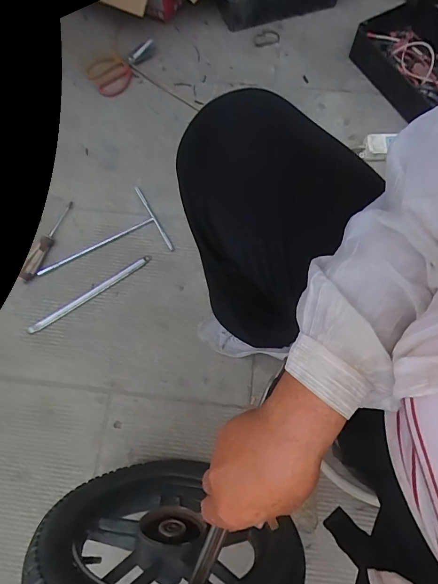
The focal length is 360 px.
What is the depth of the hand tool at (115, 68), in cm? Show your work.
Edges: (86, 73), (155, 46)
Physical size across the line of sight ≈ 18.9 cm
Apparent size = √((155 - 86)² + (73 - 46)²) = 74 px
Distance = focal length · physical size / apparent size = 360 · 18.9 / 74 = 91.9 cm
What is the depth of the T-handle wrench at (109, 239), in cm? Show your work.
Edges: (36, 274), (173, 246)
Physical size across the line of sight ≈ 31.4 cm
Apparent size = √((173 - 36)² + (274 - 246)²) = 140 px
Distance = focal length · physical size / apparent size = 360 · 31.4 / 140 = 80.7 cm
